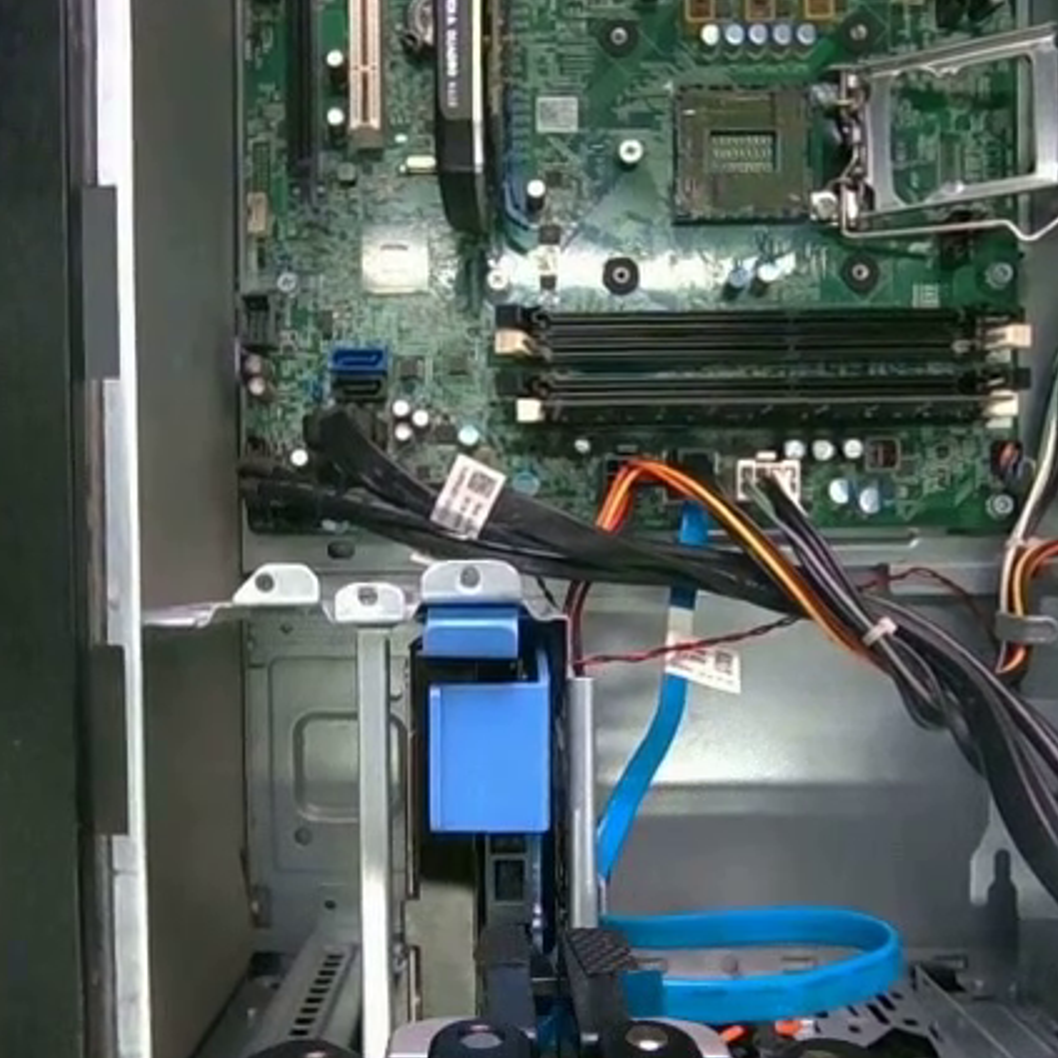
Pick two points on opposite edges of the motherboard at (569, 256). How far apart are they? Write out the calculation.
Actual size: about 24.4 cm
Endpoints: (243, 256), (1019, 256)
Size in the image = 1019 - 243 = 776 px
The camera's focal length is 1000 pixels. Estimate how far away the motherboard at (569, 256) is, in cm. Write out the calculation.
Distance = focal length * actual size / size in the image = 1000 * 24.4 / 776 = 31.4 cm
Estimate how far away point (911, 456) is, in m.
0.31
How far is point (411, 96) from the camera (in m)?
0.31
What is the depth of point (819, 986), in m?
0.18
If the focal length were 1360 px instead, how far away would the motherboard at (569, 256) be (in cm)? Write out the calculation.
Distance = focal length * actual size / size in the image = 1360 * 24.4 / 776 = 42.8 cm
